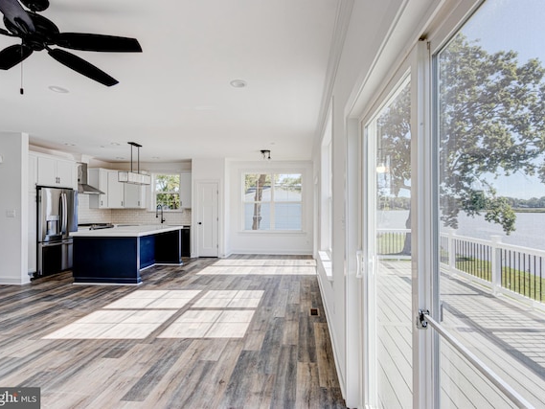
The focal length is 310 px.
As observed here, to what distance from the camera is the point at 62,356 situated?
2718 mm

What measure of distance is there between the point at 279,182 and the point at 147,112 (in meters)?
4.72

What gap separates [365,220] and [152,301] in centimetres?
355

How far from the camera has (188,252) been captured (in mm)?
8229

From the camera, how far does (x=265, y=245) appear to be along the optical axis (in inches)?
336

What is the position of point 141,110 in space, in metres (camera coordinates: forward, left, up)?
(4.15, 1.75, 1.26)

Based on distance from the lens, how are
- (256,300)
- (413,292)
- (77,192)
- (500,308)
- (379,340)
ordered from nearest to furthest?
(500,308) → (413,292) → (379,340) → (256,300) → (77,192)

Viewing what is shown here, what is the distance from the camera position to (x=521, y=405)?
58 cm

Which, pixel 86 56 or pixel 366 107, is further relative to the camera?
pixel 86 56

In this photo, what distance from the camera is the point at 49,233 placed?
5916mm

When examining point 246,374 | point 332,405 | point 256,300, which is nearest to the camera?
point 332,405

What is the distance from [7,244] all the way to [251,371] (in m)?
5.23

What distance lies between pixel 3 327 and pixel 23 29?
3150 millimetres

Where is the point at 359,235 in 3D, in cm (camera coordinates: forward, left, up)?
(193, -56, -19)

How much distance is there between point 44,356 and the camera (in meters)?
2.71

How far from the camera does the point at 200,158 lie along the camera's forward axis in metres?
8.07

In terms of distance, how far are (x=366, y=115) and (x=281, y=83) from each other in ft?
5.58

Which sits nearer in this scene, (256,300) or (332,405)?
(332,405)

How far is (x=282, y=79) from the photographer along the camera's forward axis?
123 inches

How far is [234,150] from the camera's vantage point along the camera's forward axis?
7.06m

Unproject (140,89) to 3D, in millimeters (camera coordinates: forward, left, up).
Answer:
(3401, 1446, 1262)

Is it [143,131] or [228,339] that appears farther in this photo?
[143,131]

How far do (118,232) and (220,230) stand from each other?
2972 millimetres
